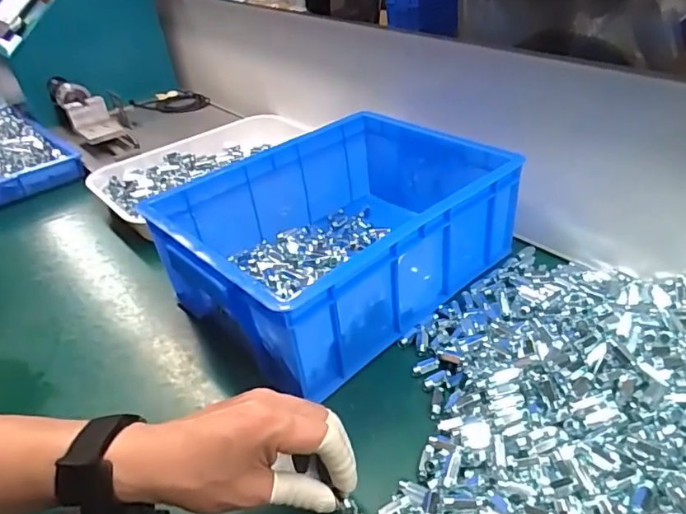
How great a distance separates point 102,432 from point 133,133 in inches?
31.25

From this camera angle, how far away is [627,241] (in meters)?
0.541

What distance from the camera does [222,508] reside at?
1.121ft

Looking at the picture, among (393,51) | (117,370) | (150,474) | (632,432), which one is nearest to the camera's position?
(150,474)

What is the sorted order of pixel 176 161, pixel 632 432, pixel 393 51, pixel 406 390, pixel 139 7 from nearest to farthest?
pixel 632 432 < pixel 406 390 < pixel 393 51 < pixel 176 161 < pixel 139 7

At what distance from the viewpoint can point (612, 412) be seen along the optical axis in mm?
396

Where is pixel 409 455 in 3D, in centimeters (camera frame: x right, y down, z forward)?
(5.4, 16.0, 41.9)

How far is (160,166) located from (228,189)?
0.332 metres

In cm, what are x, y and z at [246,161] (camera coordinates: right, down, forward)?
(-11.1, -11.1, 61.8)

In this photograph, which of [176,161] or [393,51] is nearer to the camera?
[393,51]

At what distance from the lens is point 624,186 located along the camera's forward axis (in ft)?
1.723

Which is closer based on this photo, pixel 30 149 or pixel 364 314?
pixel 364 314

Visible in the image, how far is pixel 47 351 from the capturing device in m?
0.574

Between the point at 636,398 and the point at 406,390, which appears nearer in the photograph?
the point at 636,398

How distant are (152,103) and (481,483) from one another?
1028mm

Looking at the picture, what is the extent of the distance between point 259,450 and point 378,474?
0.397ft

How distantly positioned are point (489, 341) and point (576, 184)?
222mm

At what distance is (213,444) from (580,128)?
1.512 feet

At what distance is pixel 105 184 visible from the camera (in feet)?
2.735

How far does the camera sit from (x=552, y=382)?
0.423m

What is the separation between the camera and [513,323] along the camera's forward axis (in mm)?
501

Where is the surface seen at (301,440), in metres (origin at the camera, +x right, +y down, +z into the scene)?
(-0.026, 0.118, 0.338)

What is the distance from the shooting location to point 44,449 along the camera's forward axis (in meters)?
0.345
